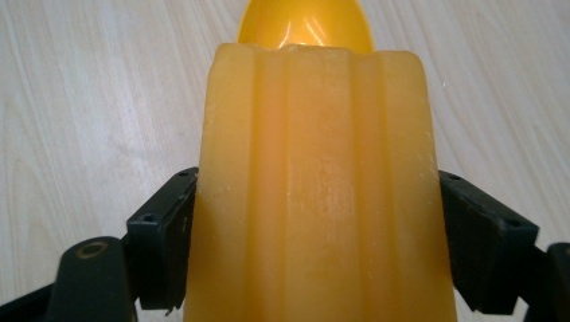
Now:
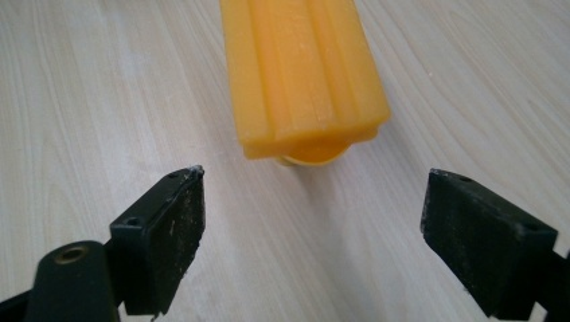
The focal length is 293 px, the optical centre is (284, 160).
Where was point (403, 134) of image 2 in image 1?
hidden
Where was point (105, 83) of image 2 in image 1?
[81, 44]
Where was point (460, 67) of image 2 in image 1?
[475, 81]
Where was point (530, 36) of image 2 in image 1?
[552, 55]
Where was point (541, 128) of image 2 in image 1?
[539, 157]
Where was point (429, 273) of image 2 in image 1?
hidden
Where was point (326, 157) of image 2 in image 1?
hidden
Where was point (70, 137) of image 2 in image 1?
[38, 105]
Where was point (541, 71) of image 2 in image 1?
[553, 97]
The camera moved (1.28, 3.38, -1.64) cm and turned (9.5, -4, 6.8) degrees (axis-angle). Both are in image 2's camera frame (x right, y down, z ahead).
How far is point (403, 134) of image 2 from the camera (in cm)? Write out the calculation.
Match in image 1: hidden, so can't triangulate
Estimated depth ≈ 22.2 cm
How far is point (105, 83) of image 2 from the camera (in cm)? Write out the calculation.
Match in image 1: (81, 44)
Lens distortion: small
Without the rotation = (81, 44) rotated by (-9.5, 4, -6.8) degrees = (109, 122)
Shift in y = 122 - 83 = 39 px
Pixels from centre = 122 - 160 = -38 px
Depth = (focal length * move down - pixels from centre * move ahead) / shift = (293 * 3.38 - (-38) * (-1.64)) / 39 = (990.34 - 62.32) / 39 = 928.02 / 39 = 23.8 cm
